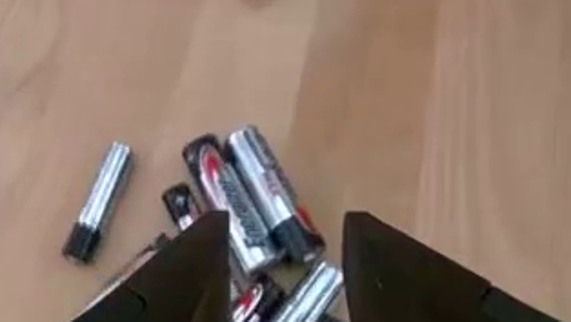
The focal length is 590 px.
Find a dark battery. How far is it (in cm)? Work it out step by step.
Position in the image: (284, 211)
Endpoints: (236, 131), (309, 261)
Size in the image = sqrt((309 - 236)**2 + (261 - 131)**2) = 149 px
Real size ~ 5.0 cm
Distance from the camera = focal length * real size / size in the image = 590 * 5.0 / 149 = 19.8 cm
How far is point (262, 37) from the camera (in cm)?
23.2
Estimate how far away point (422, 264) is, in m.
0.081
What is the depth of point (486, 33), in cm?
22.6
